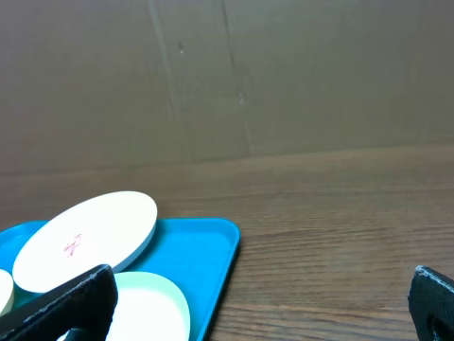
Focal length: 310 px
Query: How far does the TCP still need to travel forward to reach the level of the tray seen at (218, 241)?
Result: Around 25.5 cm to go.
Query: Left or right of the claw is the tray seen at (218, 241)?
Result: Confirmed: left.
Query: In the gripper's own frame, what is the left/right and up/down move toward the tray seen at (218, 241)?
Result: Move 5.8 cm to the left and 18.1 cm down.
